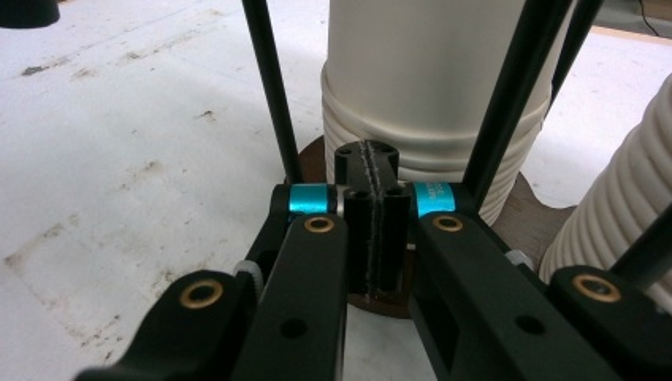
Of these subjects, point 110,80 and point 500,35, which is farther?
point 110,80

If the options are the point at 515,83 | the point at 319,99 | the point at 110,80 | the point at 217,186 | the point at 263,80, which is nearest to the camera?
the point at 515,83

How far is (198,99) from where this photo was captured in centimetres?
22.8

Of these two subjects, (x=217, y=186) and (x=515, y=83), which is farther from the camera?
(x=217, y=186)

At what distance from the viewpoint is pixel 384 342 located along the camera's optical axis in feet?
0.384

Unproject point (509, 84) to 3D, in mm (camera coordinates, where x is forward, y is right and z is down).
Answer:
(62, 32, -19)

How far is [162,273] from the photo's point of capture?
139mm

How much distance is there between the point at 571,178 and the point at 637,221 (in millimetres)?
107

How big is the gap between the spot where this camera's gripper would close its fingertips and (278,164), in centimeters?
8.2

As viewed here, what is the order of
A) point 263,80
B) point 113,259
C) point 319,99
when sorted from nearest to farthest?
point 263,80, point 113,259, point 319,99

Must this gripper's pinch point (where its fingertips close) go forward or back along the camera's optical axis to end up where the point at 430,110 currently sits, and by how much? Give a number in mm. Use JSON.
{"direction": "back", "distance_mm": 24}

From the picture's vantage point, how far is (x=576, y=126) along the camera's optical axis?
19.4cm

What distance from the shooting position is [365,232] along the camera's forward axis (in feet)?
0.240

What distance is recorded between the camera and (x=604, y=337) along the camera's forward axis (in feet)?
0.143

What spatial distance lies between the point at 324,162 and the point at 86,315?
111 mm

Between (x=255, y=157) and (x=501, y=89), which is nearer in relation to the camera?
(x=501, y=89)

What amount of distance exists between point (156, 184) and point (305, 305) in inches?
6.13

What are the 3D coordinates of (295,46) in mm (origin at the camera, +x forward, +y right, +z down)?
(277, -32, -115)

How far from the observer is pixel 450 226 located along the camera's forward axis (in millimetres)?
66

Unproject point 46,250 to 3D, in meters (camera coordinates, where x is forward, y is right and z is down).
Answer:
(0.149, -0.126, 0.026)

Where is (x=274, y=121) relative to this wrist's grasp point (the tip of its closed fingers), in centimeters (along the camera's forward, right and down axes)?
(0.5, -2.9, -3.0)

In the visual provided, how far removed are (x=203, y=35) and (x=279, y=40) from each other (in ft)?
0.232

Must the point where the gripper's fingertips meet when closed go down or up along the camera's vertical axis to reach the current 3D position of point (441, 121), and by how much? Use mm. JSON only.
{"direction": "up", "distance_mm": 24}

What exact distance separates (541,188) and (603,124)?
0.071 m

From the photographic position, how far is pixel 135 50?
28.5 cm

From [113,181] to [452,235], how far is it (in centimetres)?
17.9

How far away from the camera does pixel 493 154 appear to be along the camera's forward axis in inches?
2.72
